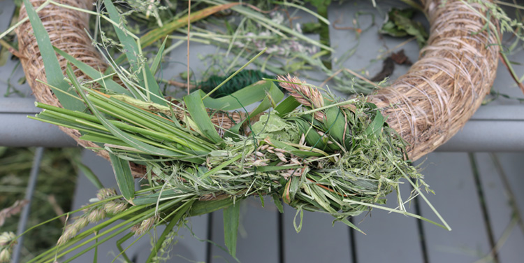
Give me the range from the camera to the green floral wire coil.
Options: 22 inches | 11 inches | 8 inches | 16 inches
16 inches
Give me the range from the camera to the grass seed head at (304, 94).
Options: 8 inches | 12 inches
12 inches
Give me the range from the camera to the wilted leaf at (404, 25).
Options: 17 inches | 25 inches | 37 inches
17 inches
Give me the range from the camera to the blade of long grass at (114, 128).
Options: 11 inches | 25 inches
11 inches
What's the wilted leaf at (404, 25)'s width (inches)?
1 inch
